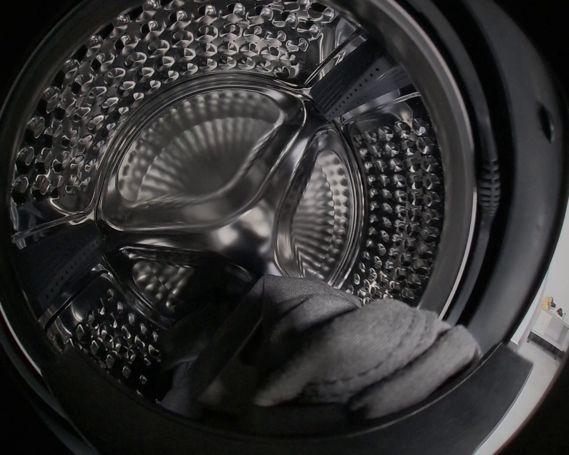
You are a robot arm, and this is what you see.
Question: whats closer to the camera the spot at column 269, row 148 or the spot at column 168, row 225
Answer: the spot at column 168, row 225

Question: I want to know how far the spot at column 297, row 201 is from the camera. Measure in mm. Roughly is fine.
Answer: 232 millimeters

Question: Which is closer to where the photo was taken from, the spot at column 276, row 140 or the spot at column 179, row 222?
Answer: the spot at column 179, row 222

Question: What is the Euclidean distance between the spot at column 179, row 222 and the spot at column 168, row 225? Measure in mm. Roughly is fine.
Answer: 18 millimeters

